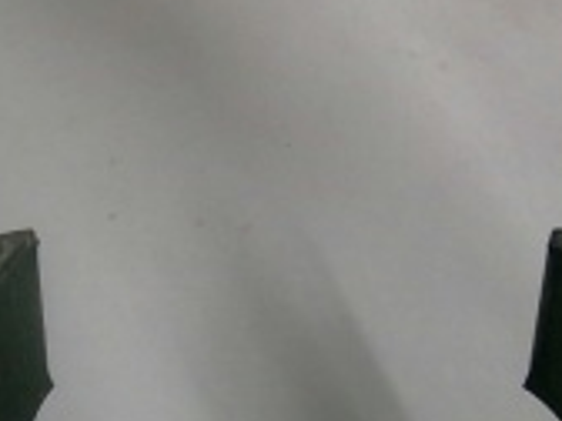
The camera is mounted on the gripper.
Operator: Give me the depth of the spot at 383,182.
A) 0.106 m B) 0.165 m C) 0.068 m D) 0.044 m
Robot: B
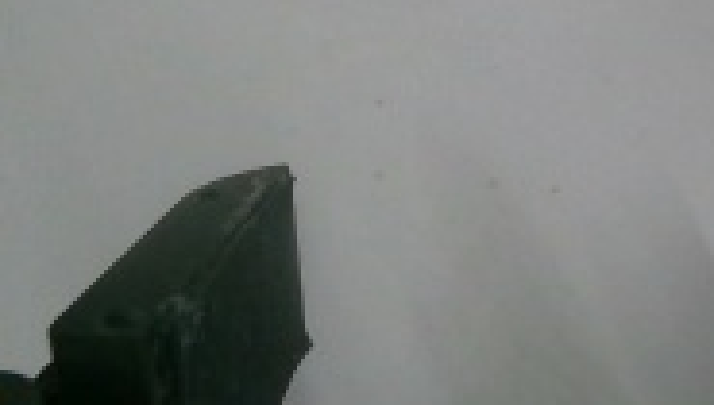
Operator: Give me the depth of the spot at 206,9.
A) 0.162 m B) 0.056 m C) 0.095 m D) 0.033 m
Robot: A
